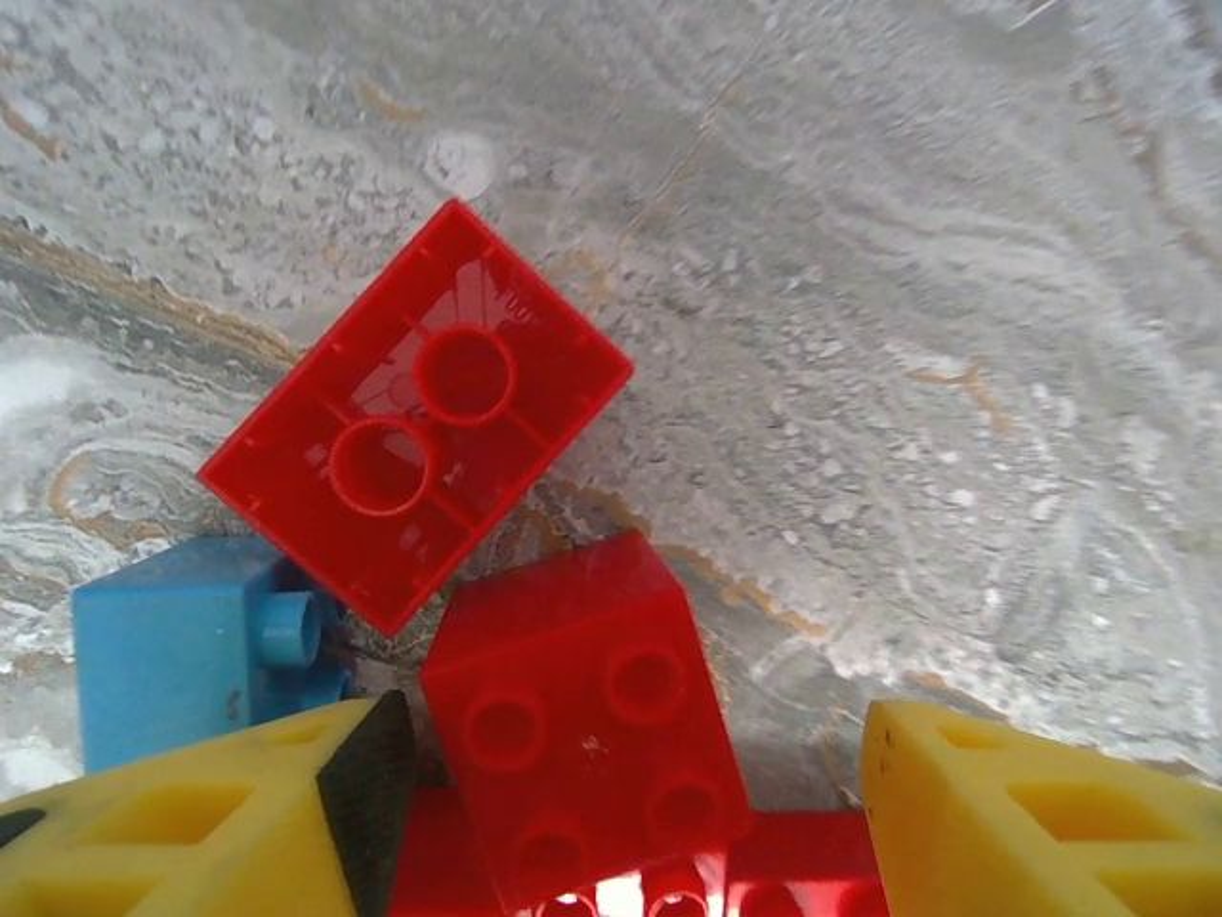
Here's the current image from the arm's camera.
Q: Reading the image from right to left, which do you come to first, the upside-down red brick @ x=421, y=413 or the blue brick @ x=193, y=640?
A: the upside-down red brick
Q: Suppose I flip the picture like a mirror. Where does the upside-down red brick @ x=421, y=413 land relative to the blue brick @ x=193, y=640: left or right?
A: left
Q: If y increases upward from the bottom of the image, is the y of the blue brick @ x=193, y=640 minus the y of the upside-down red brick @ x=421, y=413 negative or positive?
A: negative
